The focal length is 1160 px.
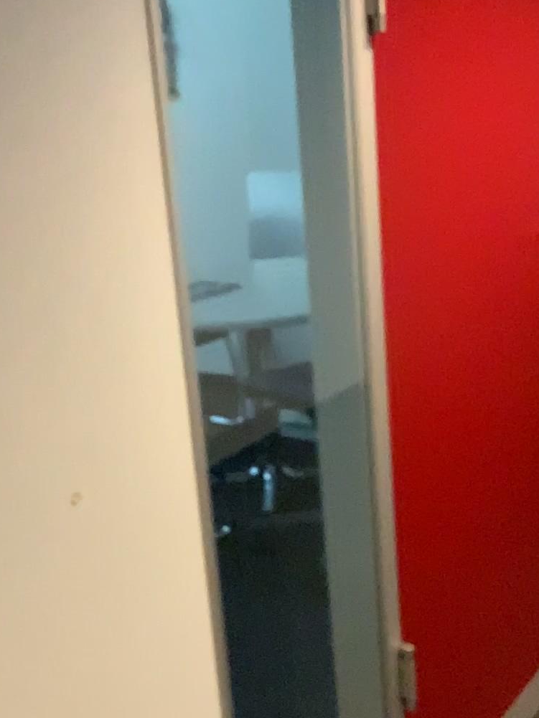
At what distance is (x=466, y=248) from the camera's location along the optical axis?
7.02ft

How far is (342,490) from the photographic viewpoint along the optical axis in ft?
6.22

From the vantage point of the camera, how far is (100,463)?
1304mm

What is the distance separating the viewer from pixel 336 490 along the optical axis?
189 cm

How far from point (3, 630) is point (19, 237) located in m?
0.41

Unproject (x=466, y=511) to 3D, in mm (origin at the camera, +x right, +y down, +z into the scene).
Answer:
(376, 295, 2241)

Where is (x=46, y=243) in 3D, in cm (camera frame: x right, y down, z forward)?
(-23, -12, 121)

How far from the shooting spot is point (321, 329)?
1.81 m

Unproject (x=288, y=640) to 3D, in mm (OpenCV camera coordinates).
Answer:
(52, 759, 3087)

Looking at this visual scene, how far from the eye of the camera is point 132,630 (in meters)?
1.38

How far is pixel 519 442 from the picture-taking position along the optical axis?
96.3 inches

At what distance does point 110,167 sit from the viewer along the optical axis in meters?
1.29

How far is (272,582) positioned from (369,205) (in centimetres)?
185

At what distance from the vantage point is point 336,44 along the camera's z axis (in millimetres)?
1725
